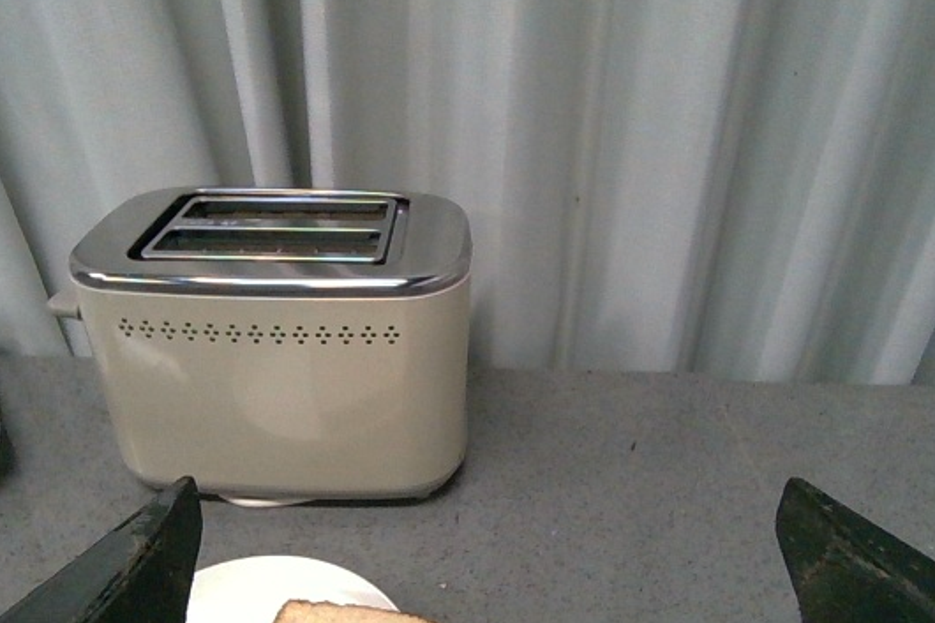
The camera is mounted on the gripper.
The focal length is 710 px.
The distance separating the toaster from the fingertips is 329 mm.
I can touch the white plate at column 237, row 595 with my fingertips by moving 118 mm to the left, 279 mm down and 214 mm forward.
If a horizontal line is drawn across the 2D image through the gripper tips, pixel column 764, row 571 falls below it.
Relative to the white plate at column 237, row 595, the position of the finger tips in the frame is higher.
